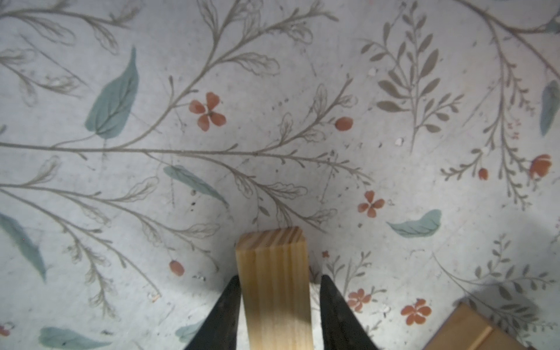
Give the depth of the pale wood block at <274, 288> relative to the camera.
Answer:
3.2in
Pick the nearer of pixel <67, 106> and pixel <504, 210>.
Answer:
pixel <67, 106>
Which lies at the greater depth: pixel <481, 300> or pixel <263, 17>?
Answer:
pixel <481, 300>
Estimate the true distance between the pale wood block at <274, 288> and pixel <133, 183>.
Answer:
2.9in
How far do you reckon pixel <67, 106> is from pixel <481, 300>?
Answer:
8.7in
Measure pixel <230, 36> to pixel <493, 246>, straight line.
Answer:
6.4in
